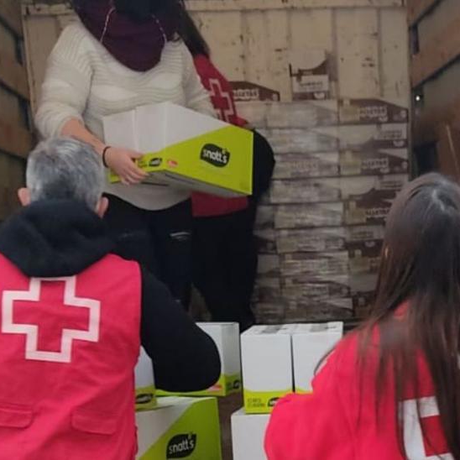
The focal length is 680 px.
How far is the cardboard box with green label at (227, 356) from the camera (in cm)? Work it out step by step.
Endpoints: (155, 390), (239, 390)
True size ≈ 30.8 cm
Size in pixels = 239 - 155 = 84 px
Distance from the camera = focal length * true size / size in pixels = 680 * 30.8 / 84 = 249.3 cm
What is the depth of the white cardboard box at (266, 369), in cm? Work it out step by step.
Endpoints: (266, 325), (267, 413)
True size ≈ 28.5 cm
Size in pixels = sqrt((267 - 266)^2 + (413 - 325)^2) = 88 px
Distance from the camera = focal length * true size / size in pixels = 680 * 28.5 / 88 = 220.2 cm
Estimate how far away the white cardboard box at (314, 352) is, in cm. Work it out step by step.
Endpoints: (309, 323), (309, 391)
True size ≈ 21.8 cm
Size in pixels = 391 - 323 = 68 px
Distance from the camera = focal length * true size / size in pixels = 680 * 21.8 / 68 = 218.0 cm
